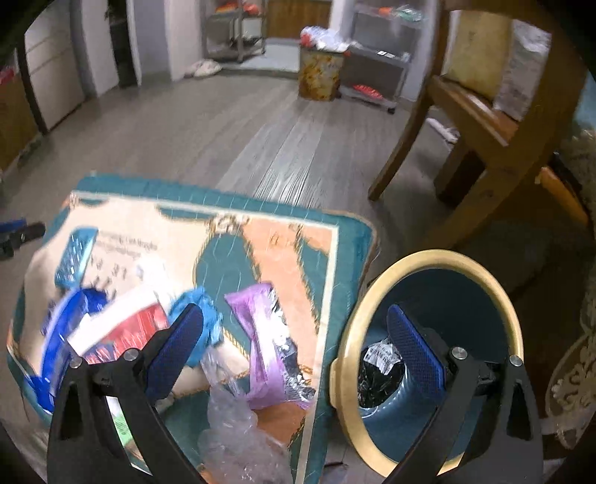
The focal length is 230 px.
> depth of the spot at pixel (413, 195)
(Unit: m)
0.670
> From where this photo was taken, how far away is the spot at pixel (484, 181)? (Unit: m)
0.192
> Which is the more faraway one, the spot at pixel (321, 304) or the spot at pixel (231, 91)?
spot at pixel (231, 91)
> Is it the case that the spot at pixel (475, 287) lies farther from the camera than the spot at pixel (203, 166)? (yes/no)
no
